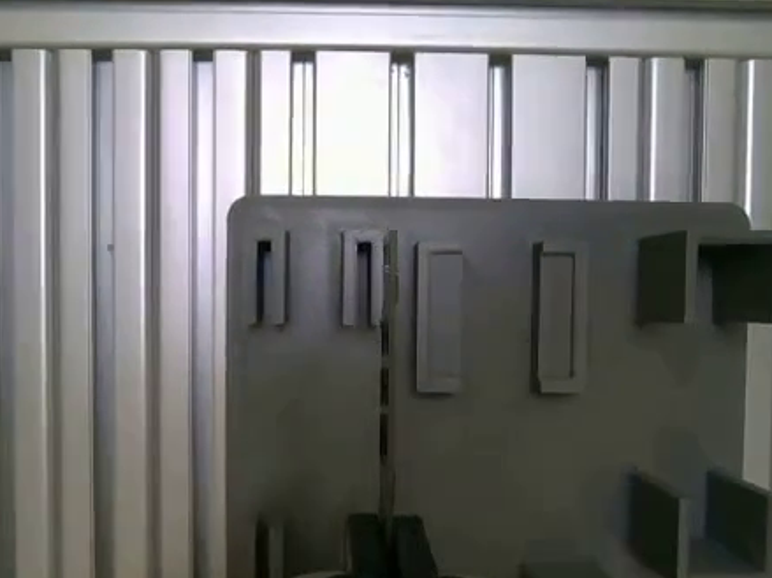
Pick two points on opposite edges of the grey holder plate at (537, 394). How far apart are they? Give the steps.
True size ≈ 20.8 cm
Edges: (229, 412), (743, 421)
Size in the image = sqrt((743 - 229)^2 + (421 - 412)^2) = 514 px
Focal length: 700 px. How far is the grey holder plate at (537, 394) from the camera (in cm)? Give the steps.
Depth = focal length * true size / size in the image = 700 * 20.8 / 514 = 28.3 cm
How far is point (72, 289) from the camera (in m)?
0.278
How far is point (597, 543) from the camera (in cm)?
27.8
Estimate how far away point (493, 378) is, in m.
0.275
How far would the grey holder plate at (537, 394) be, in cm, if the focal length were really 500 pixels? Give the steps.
Depth = focal length * true size / size in the image = 500 * 20.8 / 514 = 20.2 cm
